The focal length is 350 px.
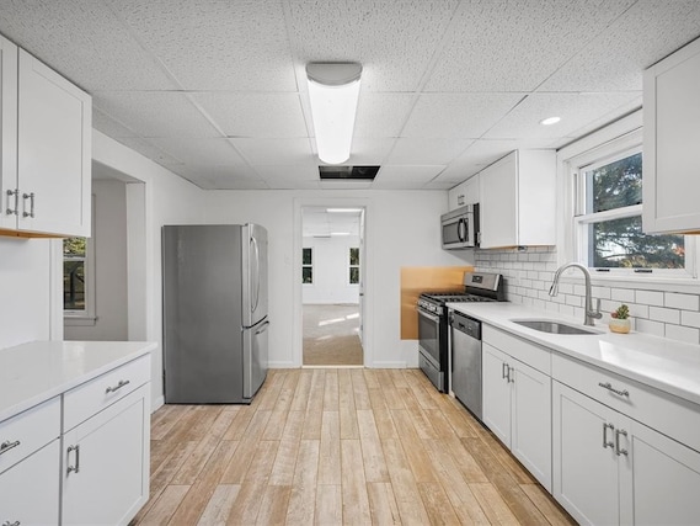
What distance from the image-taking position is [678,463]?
1.26 m

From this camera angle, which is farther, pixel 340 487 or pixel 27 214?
pixel 340 487

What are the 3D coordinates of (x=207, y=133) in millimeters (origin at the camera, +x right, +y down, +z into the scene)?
(-1013, -914, 2429)

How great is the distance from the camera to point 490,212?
337 centimetres

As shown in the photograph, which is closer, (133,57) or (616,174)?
(133,57)

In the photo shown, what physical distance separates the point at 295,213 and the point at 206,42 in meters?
2.92

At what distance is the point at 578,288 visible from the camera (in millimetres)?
2658

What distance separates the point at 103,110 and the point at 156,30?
0.99 m

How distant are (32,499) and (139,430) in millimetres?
594

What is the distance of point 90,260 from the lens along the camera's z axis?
3425 mm

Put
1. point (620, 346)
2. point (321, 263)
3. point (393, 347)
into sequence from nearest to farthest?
point (620, 346), point (393, 347), point (321, 263)

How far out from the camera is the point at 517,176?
2908 millimetres

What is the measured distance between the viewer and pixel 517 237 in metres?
2.91

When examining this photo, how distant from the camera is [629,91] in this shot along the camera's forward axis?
6.27 feet

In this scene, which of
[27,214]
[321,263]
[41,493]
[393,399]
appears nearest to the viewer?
[41,493]

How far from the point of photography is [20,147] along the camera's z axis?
1.38 meters

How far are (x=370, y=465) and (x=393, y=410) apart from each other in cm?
87

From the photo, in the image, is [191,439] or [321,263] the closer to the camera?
[191,439]

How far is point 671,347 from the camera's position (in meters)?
1.80

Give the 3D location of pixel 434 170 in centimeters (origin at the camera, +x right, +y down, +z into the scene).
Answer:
(84, -92, 353)

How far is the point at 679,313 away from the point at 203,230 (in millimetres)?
3377

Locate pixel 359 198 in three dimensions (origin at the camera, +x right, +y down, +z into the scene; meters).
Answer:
(0.11, -0.80, 4.38)

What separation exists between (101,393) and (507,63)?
2.27 meters
